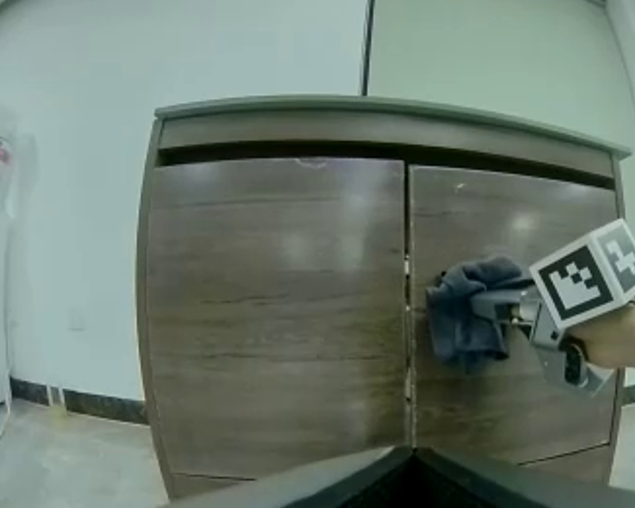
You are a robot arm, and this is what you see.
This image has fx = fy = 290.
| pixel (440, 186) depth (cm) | 38 |
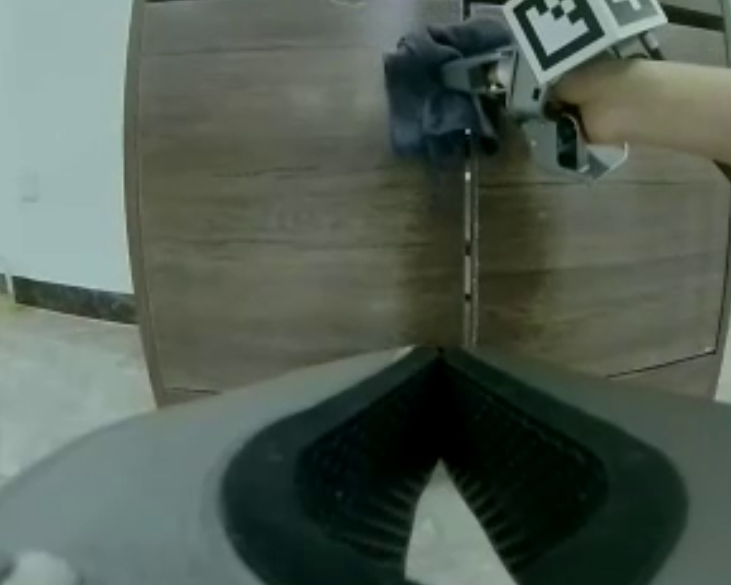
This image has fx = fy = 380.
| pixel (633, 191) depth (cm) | 36 |
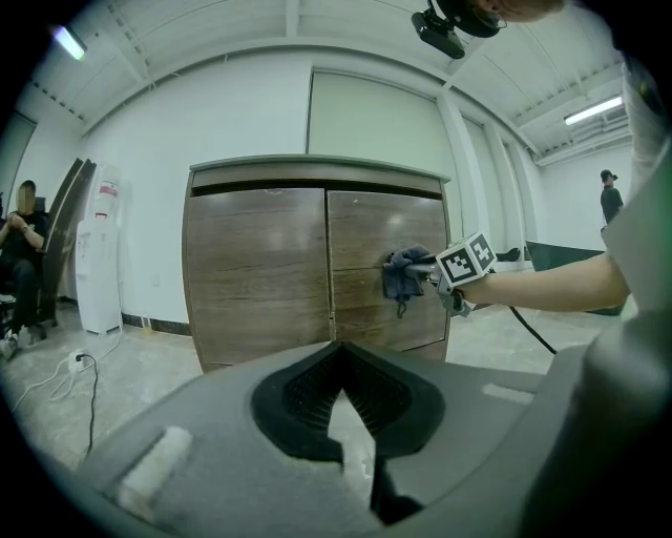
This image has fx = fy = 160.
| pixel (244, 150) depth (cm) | 80 |
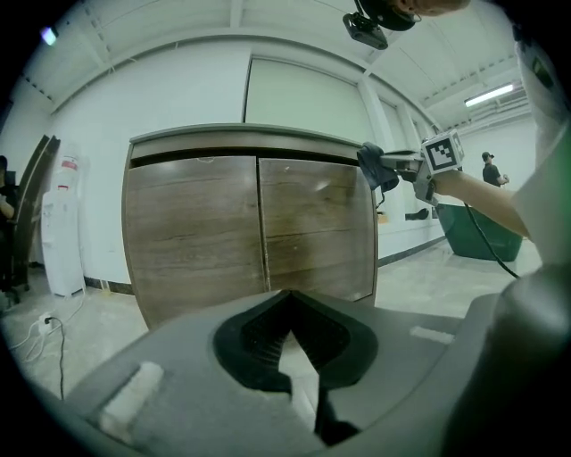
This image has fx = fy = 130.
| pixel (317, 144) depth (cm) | 35 |
